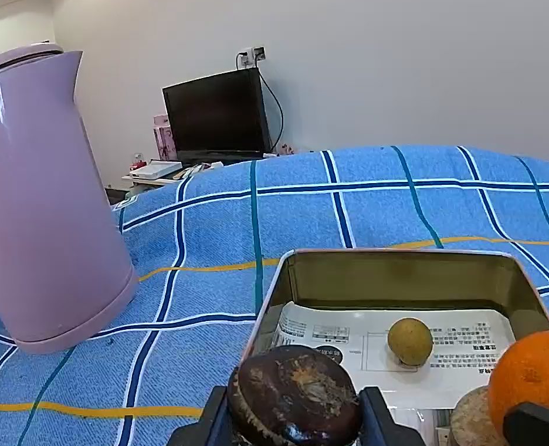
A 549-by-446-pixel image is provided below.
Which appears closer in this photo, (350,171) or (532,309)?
(532,309)

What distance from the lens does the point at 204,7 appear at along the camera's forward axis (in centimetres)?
184.0

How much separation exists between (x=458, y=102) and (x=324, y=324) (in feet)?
4.352

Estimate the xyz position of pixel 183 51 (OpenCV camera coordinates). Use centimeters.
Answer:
(-58.1, -112.7, 209.6)

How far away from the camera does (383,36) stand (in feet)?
4.303

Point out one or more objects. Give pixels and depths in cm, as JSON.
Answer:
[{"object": "tin tray", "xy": [533, 291], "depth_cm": 15.4}]

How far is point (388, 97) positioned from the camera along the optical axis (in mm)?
1413

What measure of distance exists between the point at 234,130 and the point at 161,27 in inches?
42.31

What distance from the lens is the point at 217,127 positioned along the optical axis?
1.948 metres

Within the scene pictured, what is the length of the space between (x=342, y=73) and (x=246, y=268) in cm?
144.6

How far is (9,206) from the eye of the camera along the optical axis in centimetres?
20.4

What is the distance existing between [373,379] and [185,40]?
2338mm

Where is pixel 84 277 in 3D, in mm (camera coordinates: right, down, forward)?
(-146, 35, 247)

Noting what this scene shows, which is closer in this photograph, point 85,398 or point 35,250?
point 85,398

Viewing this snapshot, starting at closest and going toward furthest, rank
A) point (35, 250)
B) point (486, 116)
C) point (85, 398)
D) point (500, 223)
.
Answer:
point (85, 398) < point (35, 250) < point (500, 223) < point (486, 116)

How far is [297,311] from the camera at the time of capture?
23.2 cm

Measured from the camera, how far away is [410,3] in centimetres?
117.5

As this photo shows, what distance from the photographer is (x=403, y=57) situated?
1.298 m
